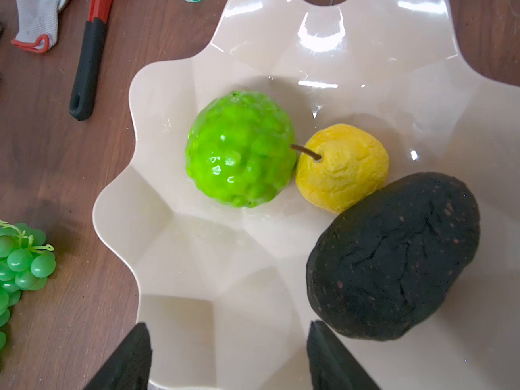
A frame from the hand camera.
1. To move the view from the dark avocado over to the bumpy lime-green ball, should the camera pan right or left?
Left
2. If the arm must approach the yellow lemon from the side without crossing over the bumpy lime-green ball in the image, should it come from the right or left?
Right
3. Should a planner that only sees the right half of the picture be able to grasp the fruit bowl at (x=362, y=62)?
Yes
